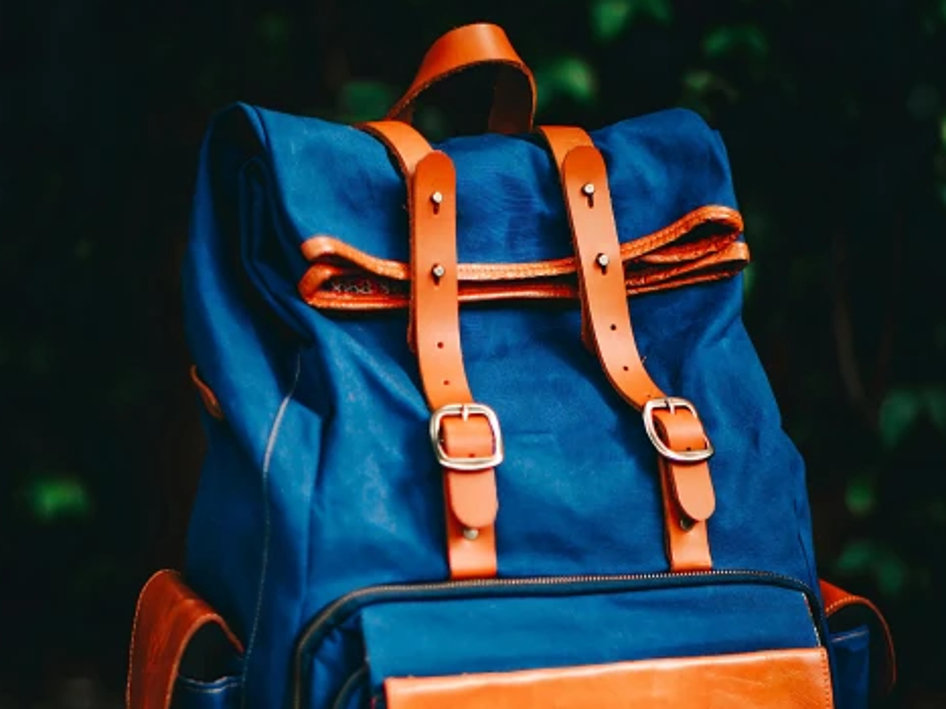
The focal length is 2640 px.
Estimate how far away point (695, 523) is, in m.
1.378
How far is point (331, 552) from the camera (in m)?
1.317
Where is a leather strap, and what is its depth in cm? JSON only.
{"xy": [446, 353], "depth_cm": 137.7}
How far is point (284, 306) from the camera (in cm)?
137.1
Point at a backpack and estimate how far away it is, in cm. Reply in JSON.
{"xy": [479, 552], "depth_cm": 133.9}
